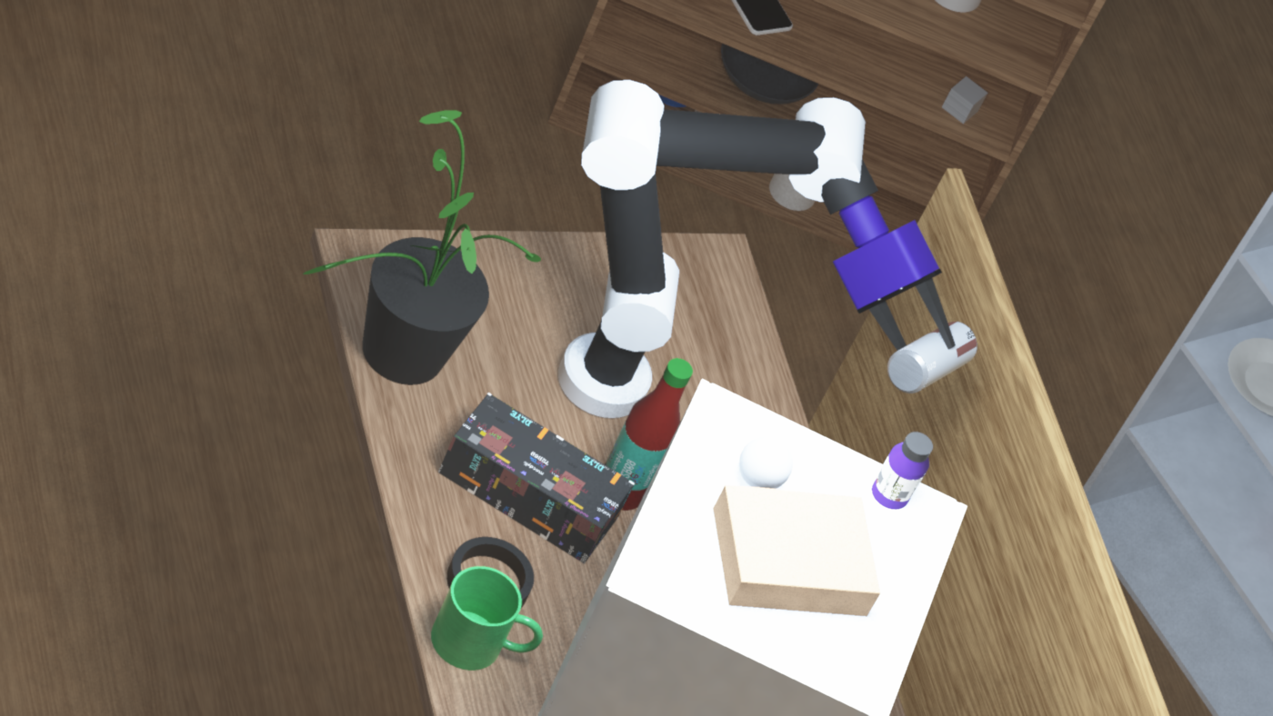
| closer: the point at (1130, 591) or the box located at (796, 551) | The box located at (796, 551). |
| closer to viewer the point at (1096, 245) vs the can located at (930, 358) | The can located at (930, 358). |
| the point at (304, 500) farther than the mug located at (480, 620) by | 1.17 meters. |
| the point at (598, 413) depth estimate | 4.44 meters. |
